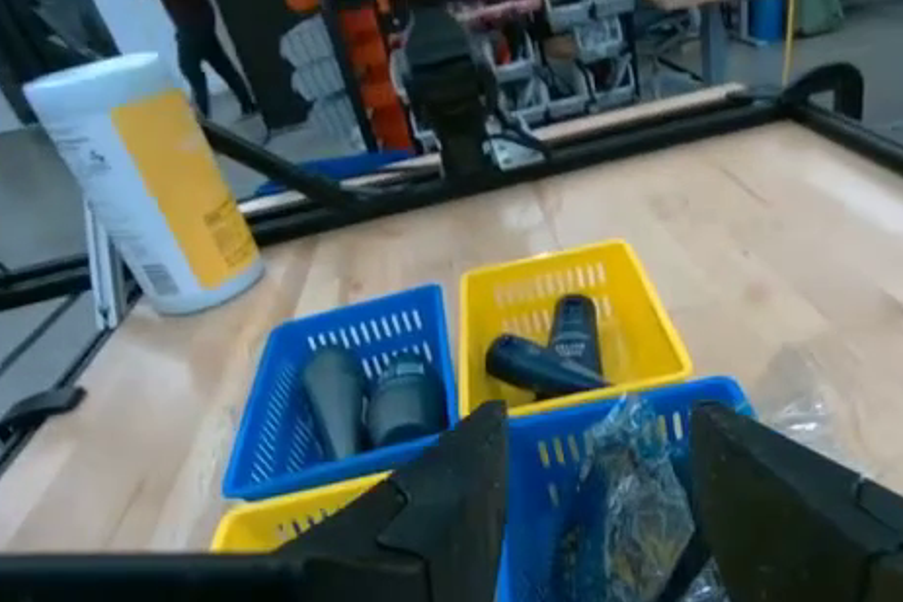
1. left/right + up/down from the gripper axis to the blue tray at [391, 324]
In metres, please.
Left: 0.106 metres, then down: 0.094 metres.
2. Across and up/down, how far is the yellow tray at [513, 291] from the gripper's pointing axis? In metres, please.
Left: 0.026 metres, then down: 0.076 metres.
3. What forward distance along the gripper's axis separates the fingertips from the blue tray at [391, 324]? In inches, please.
Around 11.5 inches.
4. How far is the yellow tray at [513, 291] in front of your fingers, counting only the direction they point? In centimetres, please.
Around 30.6 centimetres.
